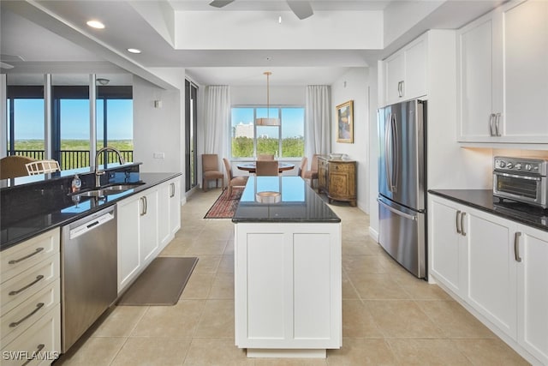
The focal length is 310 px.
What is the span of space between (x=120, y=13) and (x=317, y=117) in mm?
6952

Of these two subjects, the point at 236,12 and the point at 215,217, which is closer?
the point at 236,12

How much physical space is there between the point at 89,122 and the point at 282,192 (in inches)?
194

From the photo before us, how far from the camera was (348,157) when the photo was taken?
7.20 m

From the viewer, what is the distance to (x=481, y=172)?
2918 millimetres

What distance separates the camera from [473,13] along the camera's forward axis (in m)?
2.49

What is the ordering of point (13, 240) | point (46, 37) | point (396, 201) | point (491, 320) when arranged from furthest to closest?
point (46, 37) > point (396, 201) > point (491, 320) > point (13, 240)

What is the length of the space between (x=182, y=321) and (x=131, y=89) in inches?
229

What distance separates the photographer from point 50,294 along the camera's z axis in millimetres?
1698

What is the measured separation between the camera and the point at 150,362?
187cm

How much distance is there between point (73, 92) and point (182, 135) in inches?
84.5

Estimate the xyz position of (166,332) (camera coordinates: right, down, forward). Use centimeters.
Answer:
(-75, 104, 218)

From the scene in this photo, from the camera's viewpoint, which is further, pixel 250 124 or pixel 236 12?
pixel 250 124

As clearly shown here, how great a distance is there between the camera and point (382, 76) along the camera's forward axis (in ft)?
12.6

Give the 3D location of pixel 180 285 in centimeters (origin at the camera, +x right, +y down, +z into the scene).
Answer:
(-88, 96, 291)

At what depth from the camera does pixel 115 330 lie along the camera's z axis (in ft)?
7.23

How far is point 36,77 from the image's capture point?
5875 millimetres

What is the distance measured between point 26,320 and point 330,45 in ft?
11.2

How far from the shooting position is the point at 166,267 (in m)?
3.36

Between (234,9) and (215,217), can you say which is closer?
(234,9)

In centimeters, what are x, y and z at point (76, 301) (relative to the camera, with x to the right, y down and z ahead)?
(-121, 72, 191)

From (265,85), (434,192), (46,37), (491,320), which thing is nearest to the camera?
(491,320)

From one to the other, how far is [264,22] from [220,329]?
3024 mm
